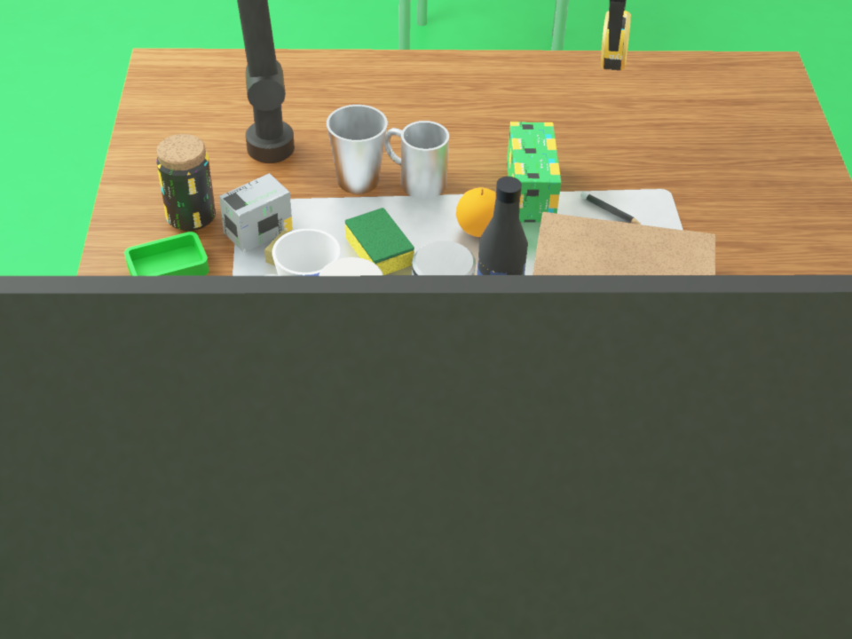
**I'd like the distance from the camera to the jar at (185, 182). Answer in m. Reply in plain English.**
1.65 m, roughly.

**Estimate how far from the lens the box at (256, 212) is. Answer in m. Reply in plain English.**
1.66 m or so.

**Measure the jar at (185, 182) to the can at (619, 56), straight line. Answer in m. Reply in plain English.**
That's roughly 0.64 m.

**Is it the case that pixel (292, 55) is closer to the camera than pixel (669, 249)?**
No

